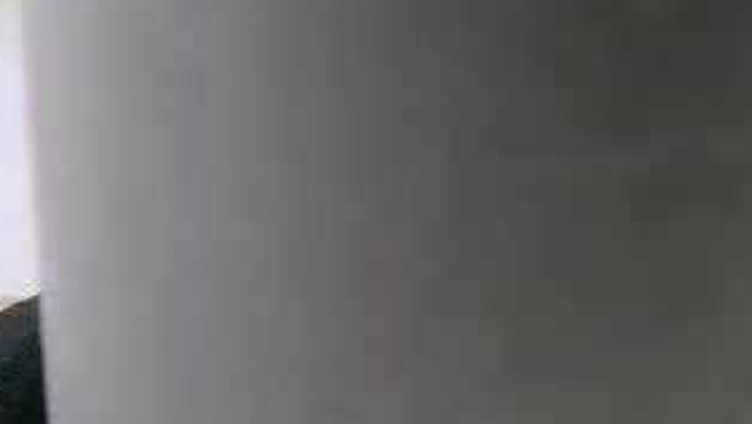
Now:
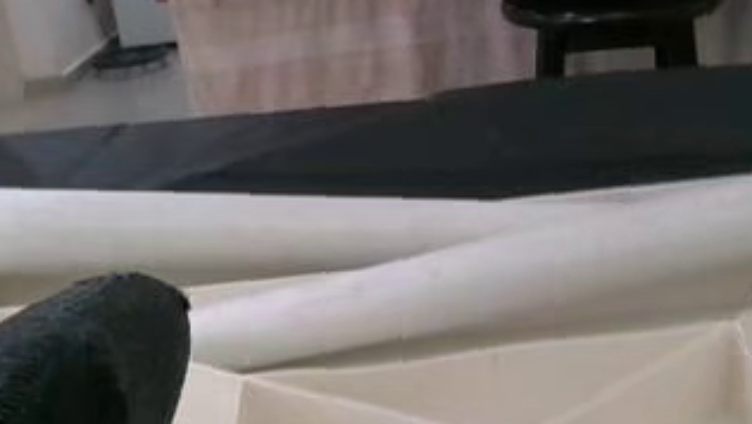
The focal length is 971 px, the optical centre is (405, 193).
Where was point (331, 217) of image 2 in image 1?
out of view
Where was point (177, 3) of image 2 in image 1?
out of view
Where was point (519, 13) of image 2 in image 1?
out of view
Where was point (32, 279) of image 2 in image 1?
out of view
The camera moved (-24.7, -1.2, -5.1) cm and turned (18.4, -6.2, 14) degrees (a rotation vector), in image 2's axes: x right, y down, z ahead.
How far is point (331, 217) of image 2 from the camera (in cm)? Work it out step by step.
In image 1: out of view, so can't triangulate
Depth ≈ 40.2 cm
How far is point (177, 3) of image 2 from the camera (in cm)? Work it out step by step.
In image 1: out of view, so can't triangulate
Depth ≈ 137.1 cm
